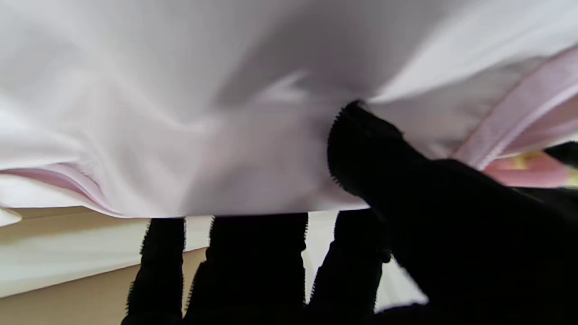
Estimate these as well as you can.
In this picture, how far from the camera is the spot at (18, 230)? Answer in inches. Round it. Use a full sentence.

The spot at (18, 230) lies at roughly 10 in from the camera.

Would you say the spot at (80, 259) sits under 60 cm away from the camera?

Yes

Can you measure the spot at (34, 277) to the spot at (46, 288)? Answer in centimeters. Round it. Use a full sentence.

The direct distance between the spot at (34, 277) and the spot at (46, 288) works out to 2 cm.

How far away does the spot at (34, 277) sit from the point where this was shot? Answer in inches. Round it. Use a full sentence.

Along the camera's viewing axis, the spot at (34, 277) is 9 in out.

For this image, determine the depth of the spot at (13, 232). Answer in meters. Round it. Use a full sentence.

The estimated depth of the spot at (13, 232) from the camera is 0.24 m.

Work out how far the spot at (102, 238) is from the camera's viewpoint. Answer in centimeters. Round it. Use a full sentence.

Along the camera's viewing axis, the spot at (102, 238) is 28 cm out.

